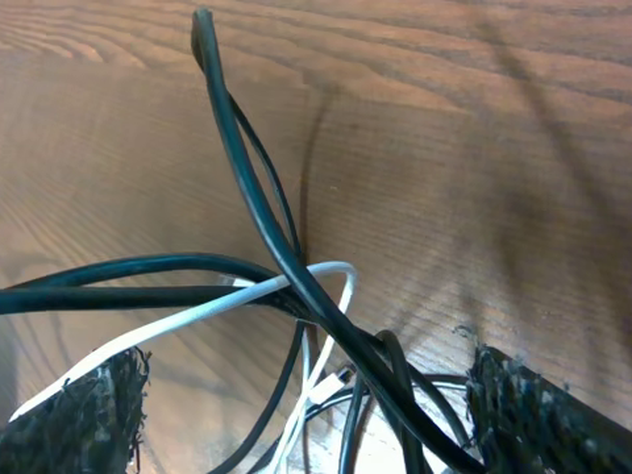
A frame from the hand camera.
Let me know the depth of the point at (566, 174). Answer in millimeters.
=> Its depth is about 180 millimeters.
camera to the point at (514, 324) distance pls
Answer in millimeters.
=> 179 millimeters.
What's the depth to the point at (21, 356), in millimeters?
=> Somewhere near 360 millimeters.
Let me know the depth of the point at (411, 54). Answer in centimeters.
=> 22.7 centimeters or so.
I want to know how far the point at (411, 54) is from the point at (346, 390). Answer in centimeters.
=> It comes to 17.5 centimeters.
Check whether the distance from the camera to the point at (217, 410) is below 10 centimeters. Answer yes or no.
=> No.
